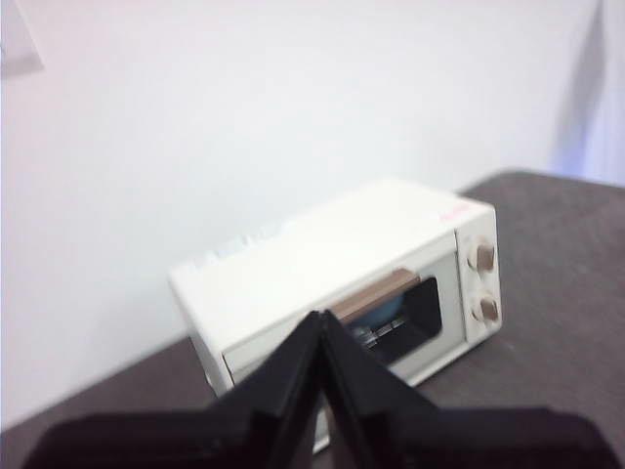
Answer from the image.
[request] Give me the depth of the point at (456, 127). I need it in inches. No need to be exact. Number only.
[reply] 41
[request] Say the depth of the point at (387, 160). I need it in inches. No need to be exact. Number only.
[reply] 38
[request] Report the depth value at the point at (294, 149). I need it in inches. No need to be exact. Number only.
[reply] 33
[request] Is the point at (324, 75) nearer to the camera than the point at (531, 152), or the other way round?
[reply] point at (324, 75)
